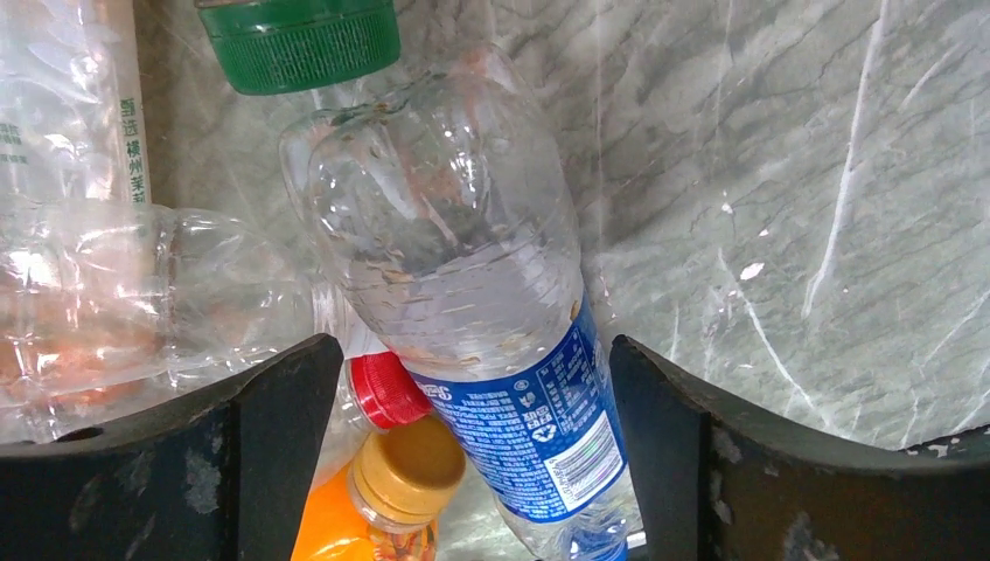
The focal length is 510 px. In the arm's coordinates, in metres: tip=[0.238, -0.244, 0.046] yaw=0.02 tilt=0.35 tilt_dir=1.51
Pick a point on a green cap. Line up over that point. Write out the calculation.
Green cap: at (302, 40)
Where the gripper would land: (473, 342)
Offset right in the picture ~ -0.033 m
Offset up in the picture ~ 0.082 m
Picture right, in the arm's axes = (cos(yaw), sin(yaw)) = (cos(0.02), sin(0.02)) = (1.000, 0.020)
Picture up, in the arm's axes = (-sin(yaw), cos(yaw)) = (-0.020, 1.000)
Move = offset right * picture right + offset up * picture up = -0.033 * (1.000, 0.020) + 0.082 * (-0.020, 1.000) = (-0.035, 0.081) m
Target = tip + move = (0.238, -0.244) + (-0.035, 0.081) = (0.203, -0.163) m
Distance to move = sqrt((-0.035)**2 + 0.081**2) = 0.088 m
Already lined up (within 0.02 m)? 0.088 >= 0.02, so no
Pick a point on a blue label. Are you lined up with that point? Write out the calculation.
Blue label: at (528, 423)
Where the gripper would land: (473, 342)
Offset right in the picture ~ 0.015 m
Offset up in the picture ~ -0.012 m
Picture right, in the arm's axes = (cos(yaw), sin(yaw)) = (cos(0.02), sin(0.02)) = (1.000, 0.020)
Picture up, in the arm's axes = (-sin(yaw), cos(yaw)) = (-0.020, 1.000)
Move = offset right * picture right + offset up * picture up = 0.015 * (1.000, 0.020) + (-0.012) * (-0.020, 1.000) = (0.015, -0.012) m
Target = tip + move = (0.238, -0.244) + (0.015, -0.012) = (0.253, -0.256) m
Distance to move = sqrt(0.015**2 + (-0.012)**2) = 0.019 m
Lined up (within 0.02 m)? 0.019 < 0.02, so yes
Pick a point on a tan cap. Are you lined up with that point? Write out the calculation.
Tan cap: at (402, 469)
Where the gripper would land: (473, 342)
Offset right in the picture ~ -0.026 m
Offset up in the picture ~ -0.057 m
Picture right, in the arm's axes = (cos(yaw), sin(yaw)) = (cos(0.02), sin(0.02)) = (1.000, 0.020)
Picture up, in the arm's axes = (-sin(yaw), cos(yaw)) = (-0.020, 1.000)
Move = offset right * picture right + offset up * picture up = -0.026 * (1.000, 0.020) + (-0.057) * (-0.020, 1.000) = (-0.025, -0.058) m
Target = tip + move = (0.238, -0.244) + (-0.025, -0.058) = (0.213, -0.302) m
Distance to move = sqrt((-0.025)**2 + (-0.058)**2) = 0.063 m
Lined up (within 0.02 m)? 0.063 >= 0.02, so no
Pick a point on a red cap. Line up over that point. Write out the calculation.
Red cap: at (387, 389)
Where the gripper would land: (473, 342)
Offset right in the picture ~ -0.031 m
Offset up in the picture ~ -0.029 m
Picture right, in the arm's axes = (cos(yaw), sin(yaw)) = (cos(0.02), sin(0.02)) = (1.000, 0.020)
Picture up, in the arm's axes = (-sin(yaw), cos(yaw)) = (-0.020, 1.000)
Move = offset right * picture right + offset up * picture up = -0.031 * (1.000, 0.020) + (-0.029) * (-0.020, 1.000) = (-0.030, -0.030) m
Target = tip + move = (0.238, -0.244) + (-0.030, -0.030) = (0.208, -0.274) m
Distance to move = sqrt((-0.030)**2 + (-0.030)**2) = 0.042 m
Already lined up (within 0.02 m)? 0.042 >= 0.02, so no
